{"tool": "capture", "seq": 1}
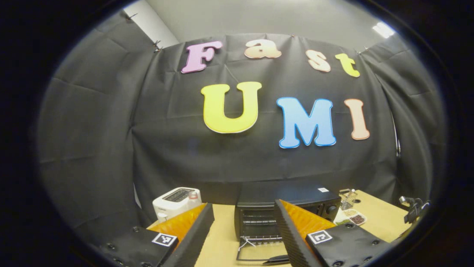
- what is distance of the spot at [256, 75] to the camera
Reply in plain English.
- It's about 80.7 cm away.
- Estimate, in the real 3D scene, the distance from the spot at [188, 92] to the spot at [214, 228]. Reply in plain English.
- Roughly 87.4 cm in a straight line.
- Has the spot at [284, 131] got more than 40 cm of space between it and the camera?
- Yes.
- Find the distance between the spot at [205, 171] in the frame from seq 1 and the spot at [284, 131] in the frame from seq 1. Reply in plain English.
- About 50.4 cm.
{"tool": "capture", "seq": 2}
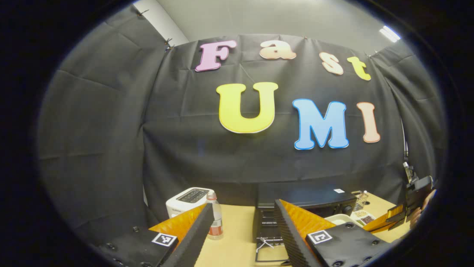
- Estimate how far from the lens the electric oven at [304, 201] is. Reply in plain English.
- About 34.1 cm from the camera.
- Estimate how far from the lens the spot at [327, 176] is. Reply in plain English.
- Its depth is about 62.6 cm.
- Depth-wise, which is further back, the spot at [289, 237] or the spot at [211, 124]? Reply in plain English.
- Probably the spot at [211, 124].
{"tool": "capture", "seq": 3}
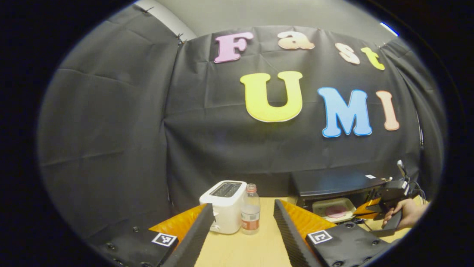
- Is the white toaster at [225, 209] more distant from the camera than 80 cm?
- No.
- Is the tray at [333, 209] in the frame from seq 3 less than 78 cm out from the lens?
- Yes.
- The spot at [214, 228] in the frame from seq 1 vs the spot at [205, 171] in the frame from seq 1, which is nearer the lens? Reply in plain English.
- the spot at [214, 228] in the frame from seq 1
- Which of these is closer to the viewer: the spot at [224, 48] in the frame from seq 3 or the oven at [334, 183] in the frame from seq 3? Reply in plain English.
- The oven at [334, 183] in the frame from seq 3, by the look of it.
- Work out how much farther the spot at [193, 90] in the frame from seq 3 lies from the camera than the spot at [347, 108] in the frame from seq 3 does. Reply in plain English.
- Depth difference is 23.1 cm.
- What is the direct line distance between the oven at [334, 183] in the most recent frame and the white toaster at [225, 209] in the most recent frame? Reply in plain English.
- My estimate is 38.1 cm.
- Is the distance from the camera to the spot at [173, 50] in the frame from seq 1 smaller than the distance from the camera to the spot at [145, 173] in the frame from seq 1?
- No.
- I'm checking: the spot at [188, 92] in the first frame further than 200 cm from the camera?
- No.
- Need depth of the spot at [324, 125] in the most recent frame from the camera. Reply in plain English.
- Roughly 63.5 cm from the viewpoint.
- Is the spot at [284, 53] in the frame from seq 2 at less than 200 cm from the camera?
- Yes.
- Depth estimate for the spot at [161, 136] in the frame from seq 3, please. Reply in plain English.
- I'd say 73.2 cm.
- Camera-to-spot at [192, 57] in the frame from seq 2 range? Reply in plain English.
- 90.2 cm or so.
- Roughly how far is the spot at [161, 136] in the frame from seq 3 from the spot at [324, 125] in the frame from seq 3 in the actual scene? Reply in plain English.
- 92.8 cm
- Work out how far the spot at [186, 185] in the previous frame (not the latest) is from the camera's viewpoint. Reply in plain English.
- 73.6 cm or so.
